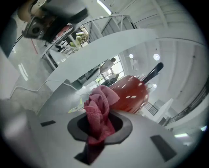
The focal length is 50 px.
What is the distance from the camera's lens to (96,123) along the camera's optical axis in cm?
7.1

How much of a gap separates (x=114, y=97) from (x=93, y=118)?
5.7 cm

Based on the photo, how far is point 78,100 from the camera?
1.612ft

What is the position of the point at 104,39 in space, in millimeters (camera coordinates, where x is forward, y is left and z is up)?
(429, -9, 480)

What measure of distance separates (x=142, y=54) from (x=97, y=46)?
5.05m

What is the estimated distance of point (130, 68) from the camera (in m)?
5.36

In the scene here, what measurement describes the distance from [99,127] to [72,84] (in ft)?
2.04

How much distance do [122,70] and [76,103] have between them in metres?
6.48

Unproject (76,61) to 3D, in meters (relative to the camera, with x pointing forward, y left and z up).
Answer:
(0.451, 0.277, 0.236)

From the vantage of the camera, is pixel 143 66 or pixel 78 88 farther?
pixel 143 66

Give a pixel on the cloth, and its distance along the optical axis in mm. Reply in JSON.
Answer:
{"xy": [97, 110], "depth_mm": 80}

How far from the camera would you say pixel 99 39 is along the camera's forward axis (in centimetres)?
42.2

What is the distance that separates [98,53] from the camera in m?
0.48

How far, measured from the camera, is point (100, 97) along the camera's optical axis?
0.09 meters

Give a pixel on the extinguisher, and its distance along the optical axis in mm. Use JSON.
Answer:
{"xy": [132, 93], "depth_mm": 108}

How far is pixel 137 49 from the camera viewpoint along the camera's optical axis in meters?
3.49

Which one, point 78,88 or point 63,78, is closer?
point 63,78

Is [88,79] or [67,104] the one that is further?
[88,79]

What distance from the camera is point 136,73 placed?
5.07 m
